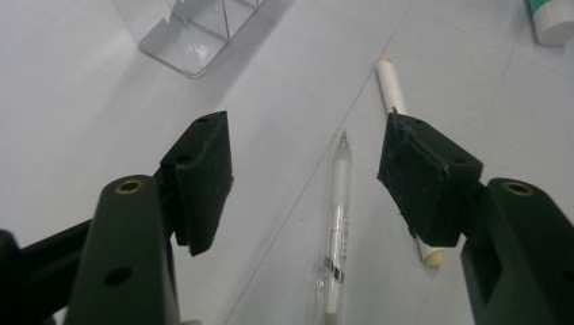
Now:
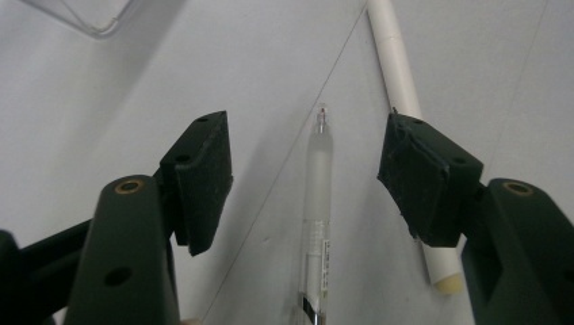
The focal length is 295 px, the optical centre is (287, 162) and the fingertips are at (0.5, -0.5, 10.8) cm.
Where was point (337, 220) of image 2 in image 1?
[353, 211]
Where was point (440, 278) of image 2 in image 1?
[429, 253]
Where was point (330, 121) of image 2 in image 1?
[350, 141]
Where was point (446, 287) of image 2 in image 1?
[433, 260]
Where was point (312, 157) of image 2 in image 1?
[336, 163]
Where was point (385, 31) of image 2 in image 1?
[388, 83]
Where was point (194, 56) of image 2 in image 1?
[255, 93]
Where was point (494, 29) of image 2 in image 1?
[468, 86]
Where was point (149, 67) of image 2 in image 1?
[225, 99]
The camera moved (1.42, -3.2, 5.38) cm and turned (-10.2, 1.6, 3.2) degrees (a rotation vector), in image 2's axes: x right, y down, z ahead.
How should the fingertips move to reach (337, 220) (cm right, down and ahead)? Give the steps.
Match in image 1: (353, 211)
Lens distortion: small
Without the rotation = (353, 211) rotated by (10.2, -1.6, -3.2) degrees = (345, 154)
Parallax in y = 154 - 220 = -66 px
Pixels from centre = 154 - 162 = -8 px
Depth = (focal length * move down - pixels from centre * move ahead) / parallax = (295 * (-3.2) - (-8) * 5.38) / (-66) = (-944 - (-43.04)) / (-66) = -900.96 / (-66) = 13.7 cm
Right of the camera = (x - centre x) * depth / focal length = (337 - 287) * 13.7 / 295 = 2.3 cm
Down from the camera = (y - centre y) * depth / focal length = (220 - 162) * 13.7 / 295 = 2.7 cm
Offset = (right, down, depth) - fingertips = (2.3, 2.7, 13.7) - (0.5, -0.5, 10.8) = (1.8, 3.2, 2.9) cm
Between the fingers? no
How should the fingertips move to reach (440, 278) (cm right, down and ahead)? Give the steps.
Match in image 1: (429, 253)
Lens distortion: small
Without the rotation = (429, 253) rotated by (10.2, -1.6, -3.2) degrees = (417, 190)
Parallax in y = 190 - 278 = -88 px
Pixels from centre = 190 - 162 = 28 px
Depth = (focal length * move down - pixels from centre * move ahead) / parallax = (295 * (-3.2) - 28 * 5.38) / (-88) = (-944 - 150.64) / (-88) = -1094.64 / (-88) = 12.4 cm
Right of the camera = (x - centre x) * depth / focal length = (440 - 287) * 12.4 / 295 = 6.4 cm
Down from the camera = (y - centre y) * depth / focal length = (278 - 162) * 12.4 / 295 = 4.9 cm
Offset = (right, down, depth) - fingertips = (6.4, 4.9, 12.4) - (0.5, -0.5, 10.8) = (5.9, 5.4, 1.6) cm
Between the fingers? no
